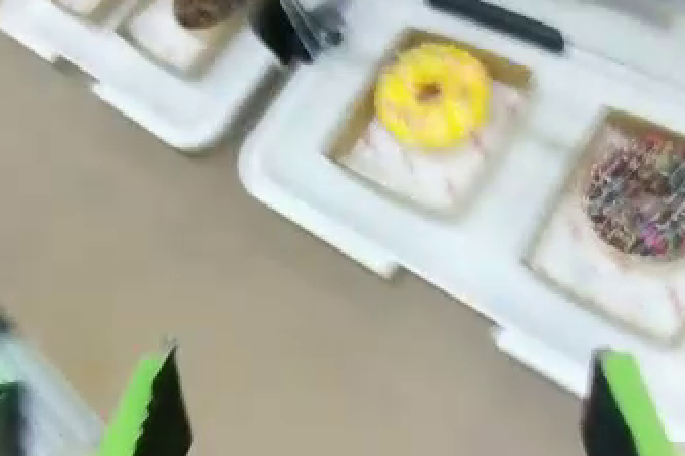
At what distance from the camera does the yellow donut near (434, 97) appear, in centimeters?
The depth is 60.7cm.
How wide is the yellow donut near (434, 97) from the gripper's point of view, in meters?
I'd put it at 0.092m.
